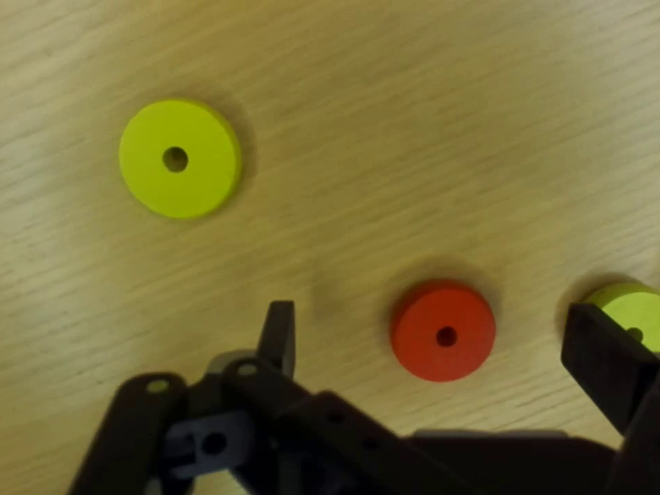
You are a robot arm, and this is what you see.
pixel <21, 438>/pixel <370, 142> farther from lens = pixel <21, 438>
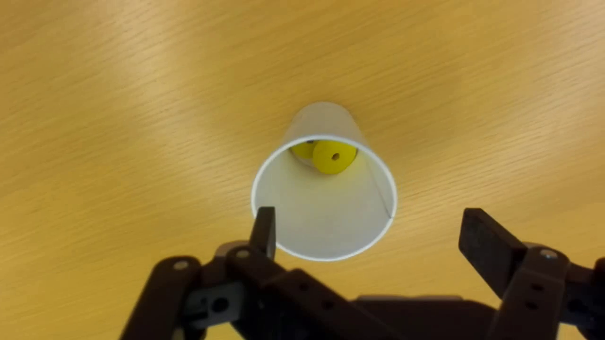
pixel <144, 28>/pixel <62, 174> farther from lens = pixel <62, 174>
